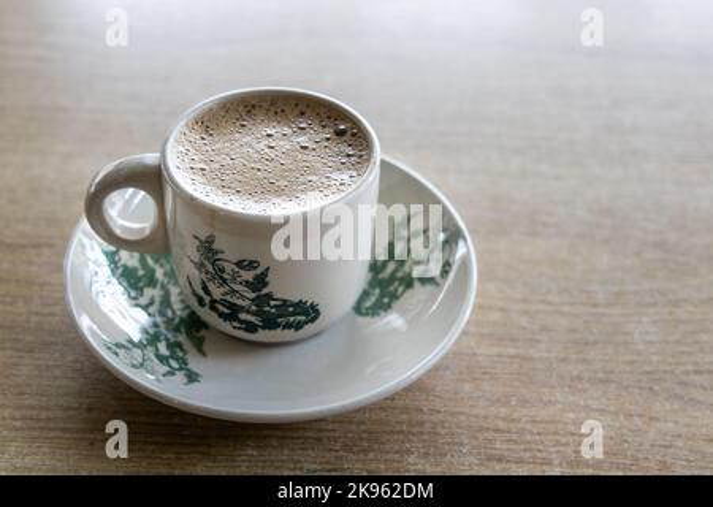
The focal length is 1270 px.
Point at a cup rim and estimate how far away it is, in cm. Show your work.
Pixel: (276, 91)
Edge pixels: (162, 156), (379, 146)
Size in pixels = √((379 − 162)² + (156 − 146)²) = 217 px
Real size ≈ 7.5 cm
Distance from the camera = focal length × real size / size in pixels = 1270 × 7.5 / 217 = 43.9 cm
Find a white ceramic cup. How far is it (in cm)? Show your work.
Pixel: (240, 243)
Edge pixels: (94, 179), (357, 297)
Size in pixels = √((357 − 94)² + (297 − 179)²) = 288 px
Real size ≈ 9.9 cm
Distance from the camera = focal length × real size / size in pixels = 1270 × 9.9 / 288 = 43.7 cm
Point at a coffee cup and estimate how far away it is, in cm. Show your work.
Pixel: (251, 208)
Edge pixels: (86, 214), (374, 205)
Size in pixels = √((374 − 86)² + (214 − 205)²) = 288 px
Real size ≈ 10.0 cm
Distance from the camera = focal length × real size / size in pixels = 1270 × 10.0 / 288 = 44.1 cm
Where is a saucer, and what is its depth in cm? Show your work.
Pixel: (268, 374)
Edge pixels: (78, 327), (465, 320)
Size in pixels = √((465 − 78)² + (327 − 320)²) = 387 px
Real size ≈ 13.8 cm
Distance from the camera = focal length × real size / size in pixels = 1270 × 13.8 / 387 = 45.3 cm
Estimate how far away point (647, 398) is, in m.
0.449
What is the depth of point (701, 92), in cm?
60.2
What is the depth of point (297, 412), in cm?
41.2
